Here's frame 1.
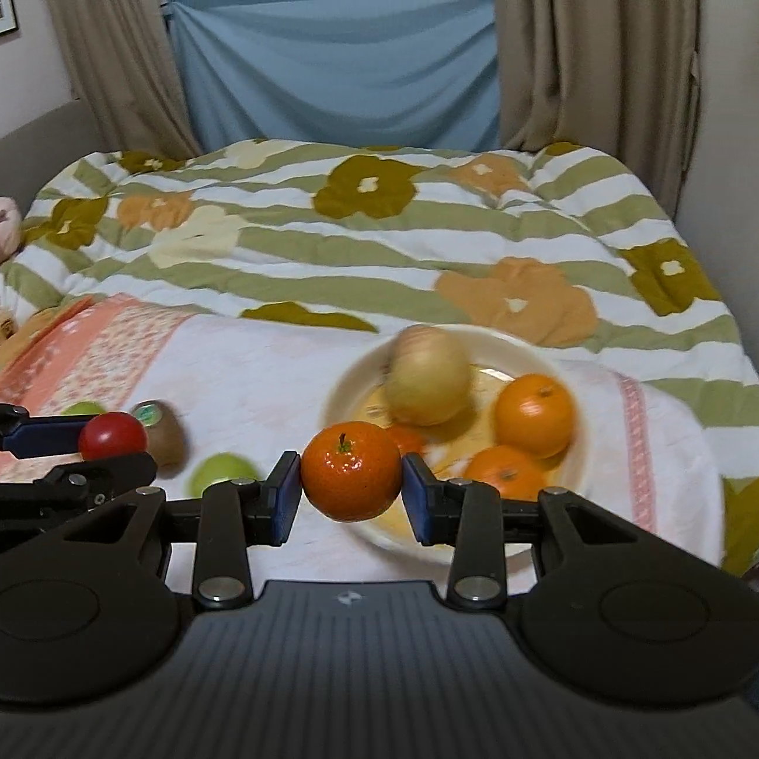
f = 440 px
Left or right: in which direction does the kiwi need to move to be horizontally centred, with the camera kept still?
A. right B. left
A. right

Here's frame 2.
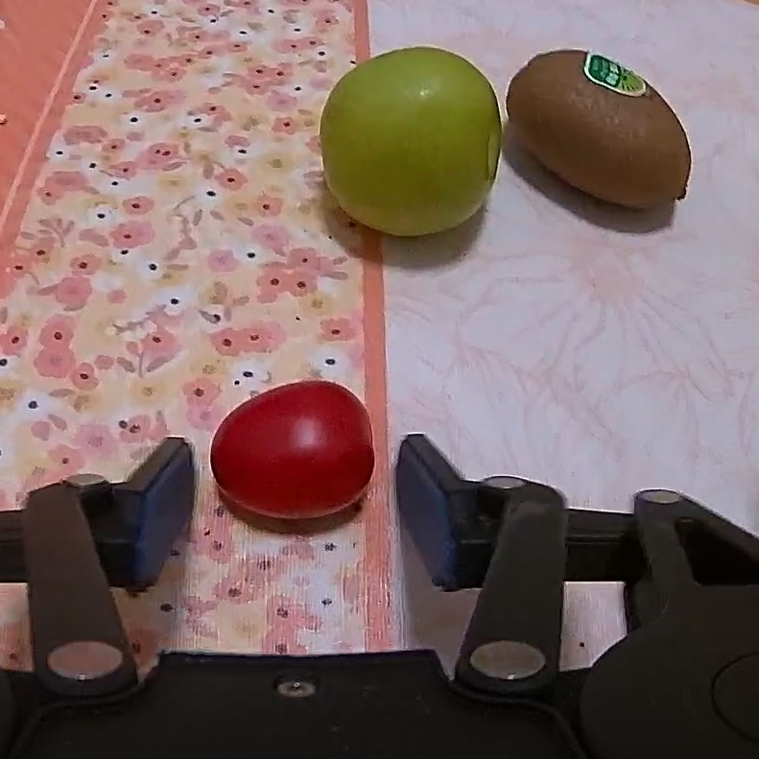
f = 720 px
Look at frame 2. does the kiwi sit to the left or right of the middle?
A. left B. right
B. right

